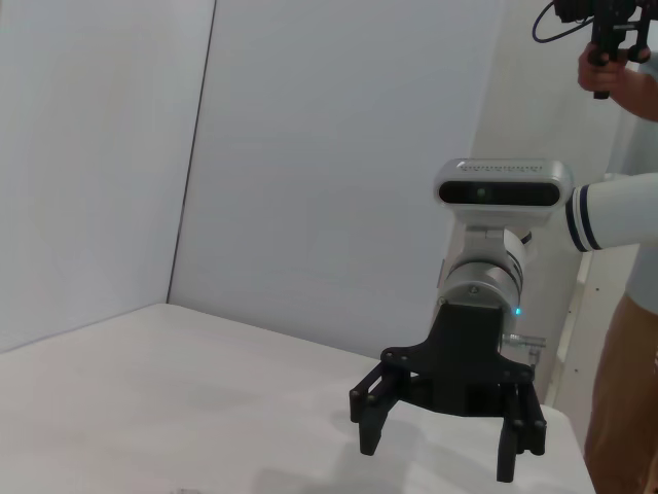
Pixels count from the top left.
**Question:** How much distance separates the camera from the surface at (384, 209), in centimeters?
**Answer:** 91.1 centimeters

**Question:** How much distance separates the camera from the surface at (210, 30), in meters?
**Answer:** 0.932 meters

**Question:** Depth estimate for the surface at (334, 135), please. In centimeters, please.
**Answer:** 91.5 centimeters

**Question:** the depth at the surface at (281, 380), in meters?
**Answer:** 0.745 meters

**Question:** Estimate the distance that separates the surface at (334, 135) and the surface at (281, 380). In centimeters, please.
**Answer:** 37.1 centimeters

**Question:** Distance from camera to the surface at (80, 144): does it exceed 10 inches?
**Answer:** yes

